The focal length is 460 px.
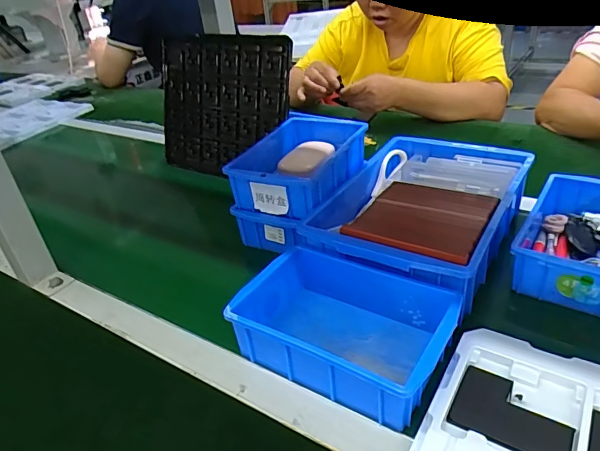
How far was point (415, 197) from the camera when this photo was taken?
0.589m

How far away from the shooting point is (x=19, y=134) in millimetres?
1345

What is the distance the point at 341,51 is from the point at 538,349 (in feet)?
3.339

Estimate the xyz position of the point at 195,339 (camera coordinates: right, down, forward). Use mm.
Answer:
(-118, 128, 518)

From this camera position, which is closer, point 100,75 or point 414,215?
point 414,215

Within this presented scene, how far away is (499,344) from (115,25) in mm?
1743

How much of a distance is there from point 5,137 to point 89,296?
3.263ft

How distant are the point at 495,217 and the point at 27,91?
6.632ft

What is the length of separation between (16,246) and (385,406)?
55.6 centimetres

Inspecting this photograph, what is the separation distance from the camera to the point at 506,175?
0.600 m

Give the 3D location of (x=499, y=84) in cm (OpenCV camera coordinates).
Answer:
(43.5, -30.7, 100.4)

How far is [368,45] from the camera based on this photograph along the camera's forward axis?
120.7 centimetres

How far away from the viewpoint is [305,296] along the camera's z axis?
0.548 metres

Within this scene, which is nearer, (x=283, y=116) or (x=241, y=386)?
(x=241, y=386)

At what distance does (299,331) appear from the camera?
510 mm

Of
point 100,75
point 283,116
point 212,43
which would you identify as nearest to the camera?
point 283,116

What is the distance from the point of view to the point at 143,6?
173.8cm

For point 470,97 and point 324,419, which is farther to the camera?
point 470,97

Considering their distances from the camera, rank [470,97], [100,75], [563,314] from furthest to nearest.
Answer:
[100,75], [470,97], [563,314]

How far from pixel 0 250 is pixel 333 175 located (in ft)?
1.625

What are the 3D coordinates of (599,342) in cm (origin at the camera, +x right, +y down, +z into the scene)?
(30.1, 11.8, 46.4)

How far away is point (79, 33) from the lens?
2.317m

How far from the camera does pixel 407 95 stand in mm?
978
